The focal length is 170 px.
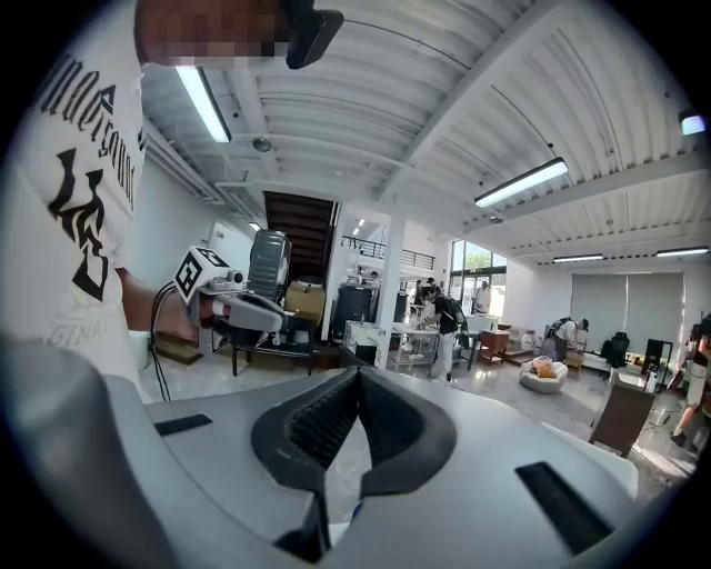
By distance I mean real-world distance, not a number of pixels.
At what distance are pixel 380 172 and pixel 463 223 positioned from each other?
6.802 ft

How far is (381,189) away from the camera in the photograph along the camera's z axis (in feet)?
7.650

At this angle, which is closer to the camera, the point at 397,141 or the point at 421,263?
the point at 397,141

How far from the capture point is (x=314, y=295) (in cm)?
238.6

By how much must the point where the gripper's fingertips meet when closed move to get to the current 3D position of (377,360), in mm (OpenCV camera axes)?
(249, 934, 2012)

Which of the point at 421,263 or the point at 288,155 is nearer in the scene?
the point at 288,155

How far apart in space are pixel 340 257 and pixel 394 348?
1935 mm

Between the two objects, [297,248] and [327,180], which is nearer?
[327,180]

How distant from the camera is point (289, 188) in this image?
7.464 feet

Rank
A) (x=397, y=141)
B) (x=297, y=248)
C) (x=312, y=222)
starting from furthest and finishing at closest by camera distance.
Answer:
1. (x=297, y=248)
2. (x=312, y=222)
3. (x=397, y=141)

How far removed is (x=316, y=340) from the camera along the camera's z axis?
2.627 meters

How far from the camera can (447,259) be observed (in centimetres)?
495.9

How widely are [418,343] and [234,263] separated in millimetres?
4922

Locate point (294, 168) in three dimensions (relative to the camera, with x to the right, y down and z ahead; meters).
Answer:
(-0.951, -1.758, 2.099)

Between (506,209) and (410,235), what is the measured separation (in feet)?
9.555

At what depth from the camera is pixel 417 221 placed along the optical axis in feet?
8.978

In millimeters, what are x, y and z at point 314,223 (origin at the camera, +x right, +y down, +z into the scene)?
(-888, -1264, 3201)

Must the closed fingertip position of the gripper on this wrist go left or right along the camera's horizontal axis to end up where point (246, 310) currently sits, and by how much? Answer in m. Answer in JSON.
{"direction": "left", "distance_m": 0.142}

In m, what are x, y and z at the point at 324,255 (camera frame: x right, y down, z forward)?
(-0.780, -0.722, 3.754)

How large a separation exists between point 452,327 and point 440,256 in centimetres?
334.5

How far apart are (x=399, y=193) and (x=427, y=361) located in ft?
9.489

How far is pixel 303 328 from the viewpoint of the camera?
1.857 m

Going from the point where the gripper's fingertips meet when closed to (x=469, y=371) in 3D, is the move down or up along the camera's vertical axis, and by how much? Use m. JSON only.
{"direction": "down", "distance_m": 1.589}

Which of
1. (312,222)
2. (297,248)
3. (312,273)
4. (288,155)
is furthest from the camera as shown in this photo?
(312,273)

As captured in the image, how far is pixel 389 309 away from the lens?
260.7cm

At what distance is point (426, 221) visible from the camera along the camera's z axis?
2.776 m

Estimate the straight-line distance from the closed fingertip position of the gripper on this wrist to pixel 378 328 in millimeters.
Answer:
2179
